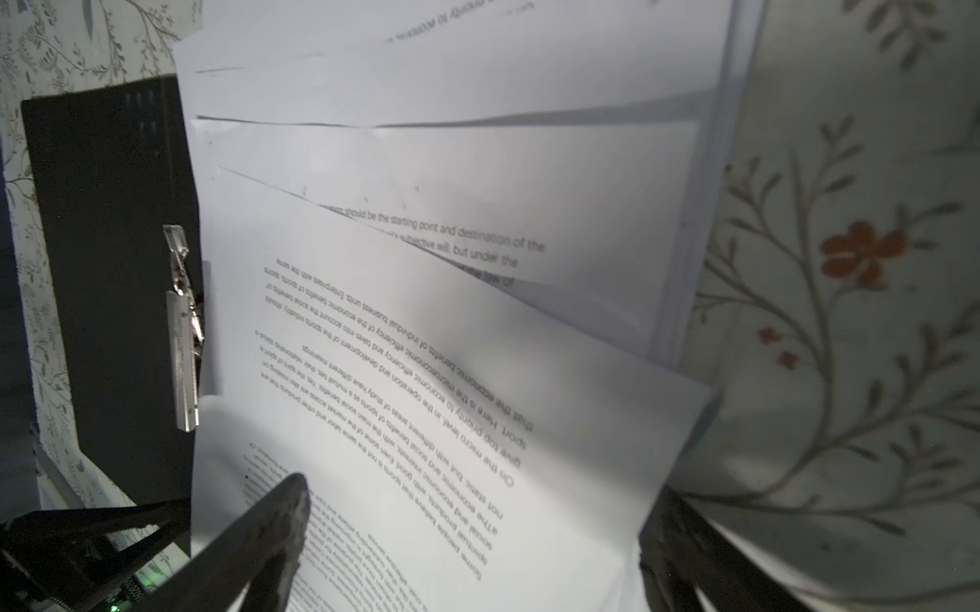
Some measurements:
Suppose the arm on whichever side of the frame is closer handles the metal clip. Is that the right-side arm?
no
To push the metal clip off the farther of the photo's left and right edges, which side of it do I poke, right or left?
left
